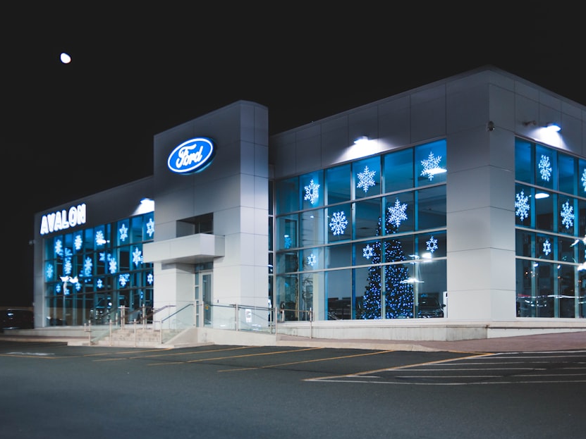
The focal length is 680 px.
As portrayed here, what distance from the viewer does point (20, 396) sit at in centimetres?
1046

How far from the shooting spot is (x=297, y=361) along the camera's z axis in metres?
15.7

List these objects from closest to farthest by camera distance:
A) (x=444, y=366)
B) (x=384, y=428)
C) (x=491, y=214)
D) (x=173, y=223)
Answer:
(x=384, y=428) → (x=444, y=366) → (x=491, y=214) → (x=173, y=223)

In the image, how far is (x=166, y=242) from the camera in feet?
90.3

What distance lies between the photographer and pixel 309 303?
82.5 feet

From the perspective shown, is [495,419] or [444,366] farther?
[444,366]

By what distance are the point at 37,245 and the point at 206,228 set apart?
17928 mm

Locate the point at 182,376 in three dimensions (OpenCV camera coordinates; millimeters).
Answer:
(-2102, 2985, 12909)

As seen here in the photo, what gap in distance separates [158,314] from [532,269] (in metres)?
13.1

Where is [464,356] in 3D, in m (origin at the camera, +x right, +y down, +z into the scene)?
(3.86, 3.10, 15.36)

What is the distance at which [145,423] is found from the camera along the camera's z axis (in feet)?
25.7

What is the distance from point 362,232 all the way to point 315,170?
3.23 m

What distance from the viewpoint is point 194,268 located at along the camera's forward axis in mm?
28463

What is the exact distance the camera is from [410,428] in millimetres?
7277

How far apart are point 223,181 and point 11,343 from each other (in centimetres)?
1303

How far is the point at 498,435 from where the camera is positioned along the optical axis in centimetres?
683

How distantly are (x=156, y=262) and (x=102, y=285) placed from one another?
8.54 metres

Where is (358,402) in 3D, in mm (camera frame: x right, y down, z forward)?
(882, 2457, 9158)

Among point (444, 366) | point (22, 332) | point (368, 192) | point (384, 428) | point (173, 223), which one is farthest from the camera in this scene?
point (22, 332)

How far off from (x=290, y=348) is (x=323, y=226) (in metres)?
6.37

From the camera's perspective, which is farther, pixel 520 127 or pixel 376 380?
pixel 520 127

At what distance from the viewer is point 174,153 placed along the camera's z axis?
95.3 ft

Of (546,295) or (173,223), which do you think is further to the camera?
(173,223)
